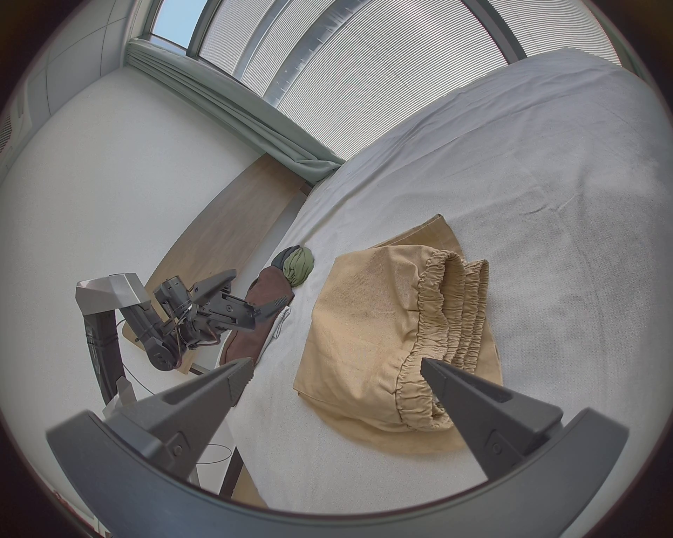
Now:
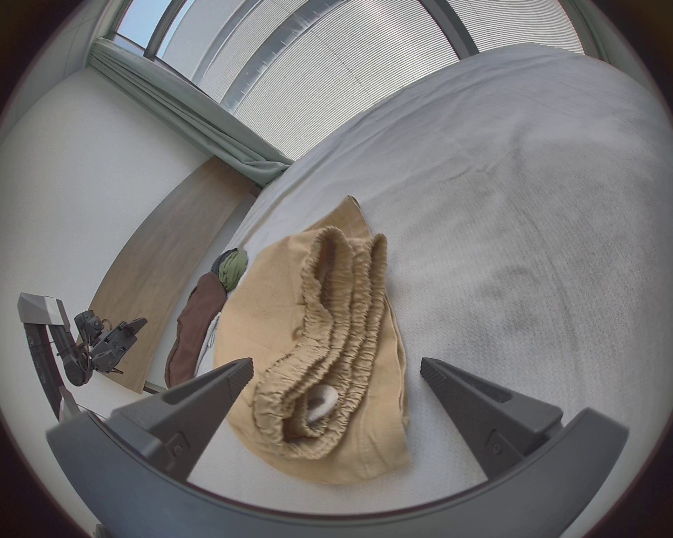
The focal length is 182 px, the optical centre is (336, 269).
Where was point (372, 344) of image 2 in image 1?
[477, 344]
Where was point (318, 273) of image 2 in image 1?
[438, 288]
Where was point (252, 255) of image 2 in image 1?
[319, 254]
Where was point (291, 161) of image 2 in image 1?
[343, 161]
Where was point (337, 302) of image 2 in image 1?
[450, 311]
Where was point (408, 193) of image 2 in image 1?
[493, 219]
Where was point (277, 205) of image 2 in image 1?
[340, 207]
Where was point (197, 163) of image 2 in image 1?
[249, 160]
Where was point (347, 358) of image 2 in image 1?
[461, 355]
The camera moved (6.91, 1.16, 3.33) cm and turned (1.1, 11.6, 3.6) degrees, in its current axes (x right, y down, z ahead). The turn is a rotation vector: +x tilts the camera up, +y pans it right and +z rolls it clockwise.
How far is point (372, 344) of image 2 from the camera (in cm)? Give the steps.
Same point in image 1: (477, 344)
Lens distortion: too large to triangulate
Depth by eye ~ 10.5 cm
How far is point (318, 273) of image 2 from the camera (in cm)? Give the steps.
Same point in image 1: (438, 288)
Lens distortion: too large to triangulate
Depth by eye ~ 12.2 cm
